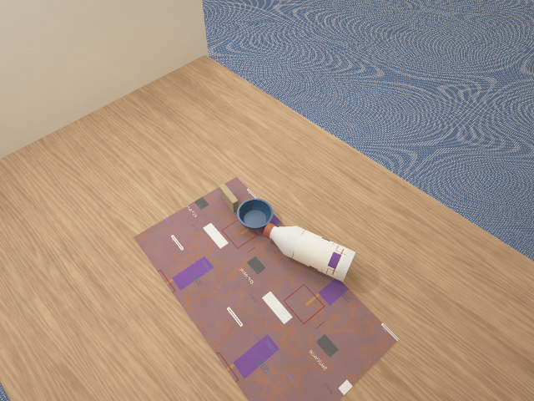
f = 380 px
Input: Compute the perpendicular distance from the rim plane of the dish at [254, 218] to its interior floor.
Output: 2.3 centimetres.
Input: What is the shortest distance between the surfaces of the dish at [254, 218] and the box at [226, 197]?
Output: 0.6 centimetres.
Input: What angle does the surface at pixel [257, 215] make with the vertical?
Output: 90 degrees.
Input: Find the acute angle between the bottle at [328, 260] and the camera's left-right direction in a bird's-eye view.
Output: 28 degrees.
